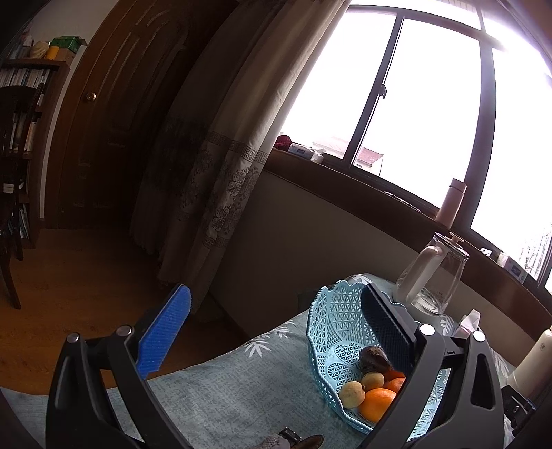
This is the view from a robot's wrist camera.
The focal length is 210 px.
What depth does the camera see the light blue lattice basket near (331, 317) at? Use inches. Return JSON. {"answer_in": 9.2}
How far from the camera would you say pixel (305, 181) is? Use inches. Return JSON. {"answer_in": 32.1}
Which of pixel (125, 259) or pixel (244, 72) is the shorter distance from the camera? Return JSON. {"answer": "pixel (244, 72)"}
Estimate how far from the lens pixel (265, 140) is. Use inches. Return JSON. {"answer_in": 32.1}
What's the 3D distance pixel (375, 85) to pixel (125, 259)? Use inches. Return JSON. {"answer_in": 68.1}
